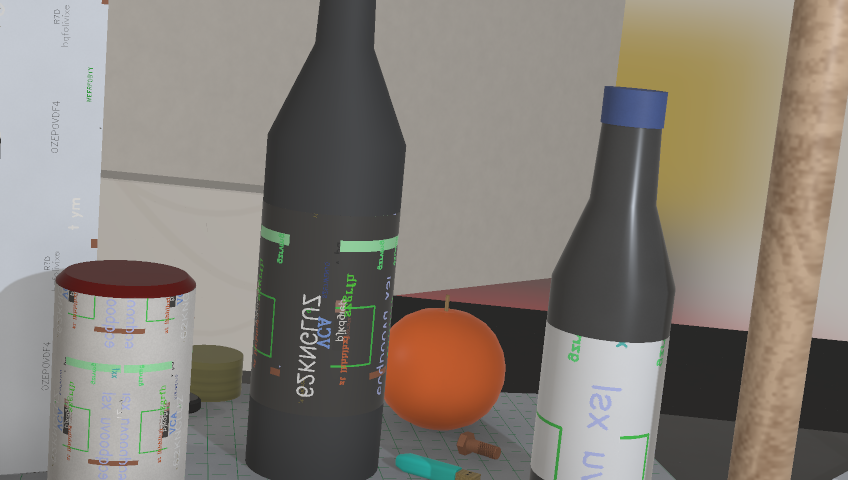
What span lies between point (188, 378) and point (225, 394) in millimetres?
205

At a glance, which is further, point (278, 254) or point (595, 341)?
point (278, 254)

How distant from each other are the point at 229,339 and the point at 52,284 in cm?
237.2

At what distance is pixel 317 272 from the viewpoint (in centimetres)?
64.7

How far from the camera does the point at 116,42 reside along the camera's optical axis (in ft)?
13.49

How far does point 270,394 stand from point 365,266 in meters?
0.09

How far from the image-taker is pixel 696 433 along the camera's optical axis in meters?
0.83

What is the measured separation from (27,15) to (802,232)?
14.98 inches

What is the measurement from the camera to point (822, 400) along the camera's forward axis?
4200 mm

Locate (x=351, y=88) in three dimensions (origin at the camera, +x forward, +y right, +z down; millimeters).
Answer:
(644, -38, -79)

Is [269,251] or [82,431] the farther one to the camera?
[269,251]

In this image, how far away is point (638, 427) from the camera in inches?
22.97

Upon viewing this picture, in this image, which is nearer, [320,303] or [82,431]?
[82,431]

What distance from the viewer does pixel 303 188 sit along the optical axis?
0.64m

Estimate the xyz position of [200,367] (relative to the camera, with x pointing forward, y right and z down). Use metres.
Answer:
(0.790, -0.144, 0.082)

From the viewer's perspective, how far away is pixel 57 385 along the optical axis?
579 millimetres

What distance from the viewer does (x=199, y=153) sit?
14.489 feet
